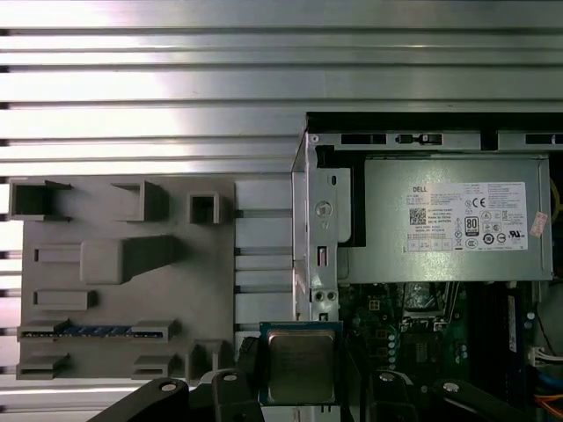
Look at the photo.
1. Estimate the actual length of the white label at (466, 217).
close to 7.5 centimeters
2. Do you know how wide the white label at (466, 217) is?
About 4.2 centimeters.
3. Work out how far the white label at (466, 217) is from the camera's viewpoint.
Roughly 21.5 centimeters from the viewpoint.
